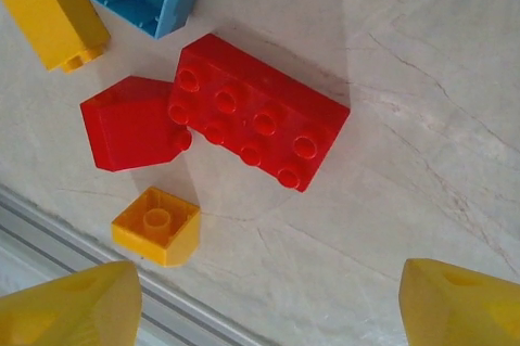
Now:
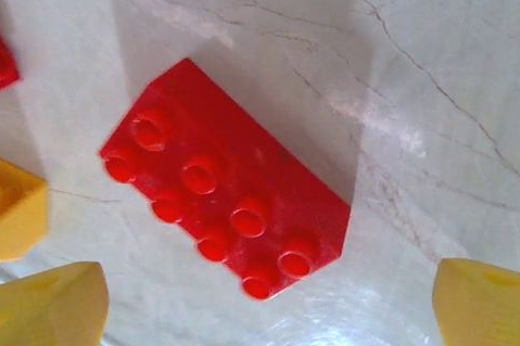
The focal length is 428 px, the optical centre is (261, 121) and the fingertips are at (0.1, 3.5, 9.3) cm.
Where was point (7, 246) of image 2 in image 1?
[177, 255]
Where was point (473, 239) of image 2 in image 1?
out of view
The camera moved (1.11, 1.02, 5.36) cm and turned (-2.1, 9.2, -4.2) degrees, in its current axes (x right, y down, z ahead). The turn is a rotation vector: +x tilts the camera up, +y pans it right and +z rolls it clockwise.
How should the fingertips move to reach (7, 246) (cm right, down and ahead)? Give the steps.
Same point in image 1: (177, 255)
Lens distortion: small
With the camera's turn undone = (177, 255) rotated by (2.1, -9.2, 4.2) degrees = (94, 235)
Shift in x = 94 - 7 = 87 px
Pixels from centre = 94 - 261 = -167 px
Depth = (focal length * move right - pixels from centre * move ahead) / shift = (428 * 1.11 - (-167) * 5.36) / 87 = (475.08 - (-895.12)) / 87 = 1370.2 / 87 = 15.7 cm
Right of the camera ≈ -9.5 cm
Down from the camera ≈ 4.6 cm
Offset = (right, down, depth) - fingertips = (-9.5, 4.6, 15.7) - (0.1, 3.5, 9.3) = (-9.6, 1.1, 6.4) cm
Between the fingers? no
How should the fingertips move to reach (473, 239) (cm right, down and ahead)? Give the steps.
Same point in image 1: out of view, so can't triangulate
Estimated depth ≈ 11.4 cm
Right of the camera = (x - centre x) * depth / focal length = (473 - 261) * 11.4 / 428 = 5.6 cm
Down from the camera = (y - centre y) * depth / focal length = (239 - 121) * 11.4 / 428 = 3.1 cm
Offset = (right, down, depth) - fingertips = (5.6, 3.1, 11.4) - (0.1, 3.5, 9.3) = (5.5, -0.4, 2.1) cm
Between the fingers? no
